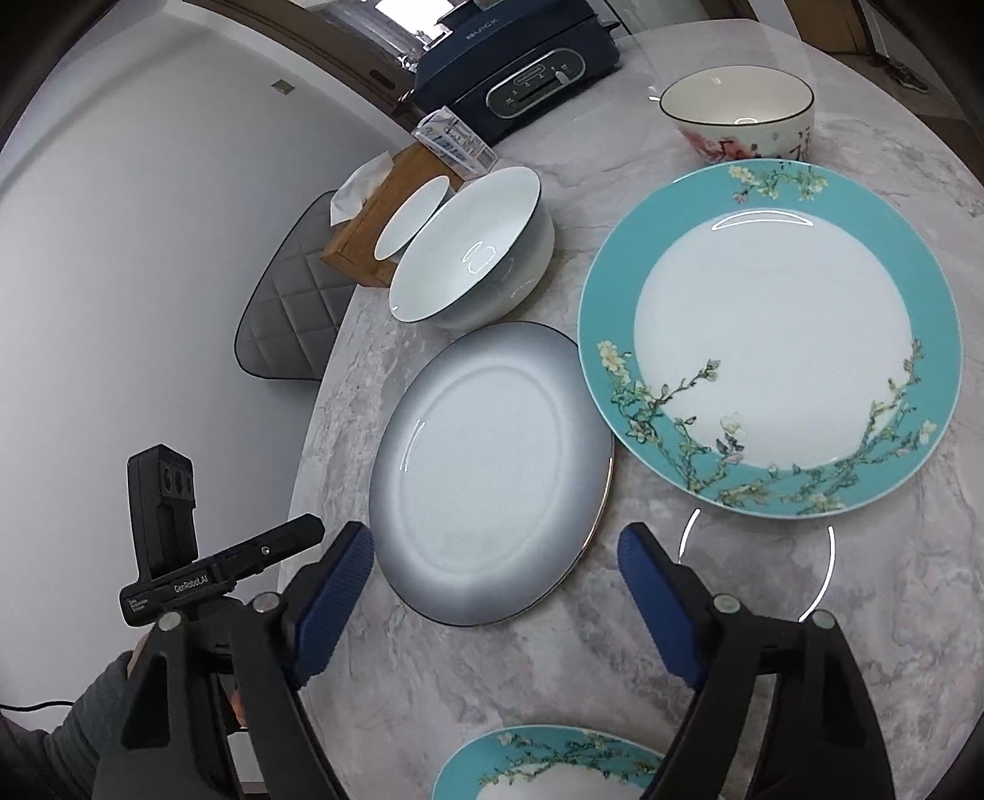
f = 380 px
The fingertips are 2.9 in off the table.
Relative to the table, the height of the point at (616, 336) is 0.7 in.
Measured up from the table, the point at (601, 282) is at 1.1 in.
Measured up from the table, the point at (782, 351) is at 0.0 in.
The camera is 7.0 in above the table.
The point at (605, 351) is 1.0 in above the table.
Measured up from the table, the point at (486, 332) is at 0.6 in.
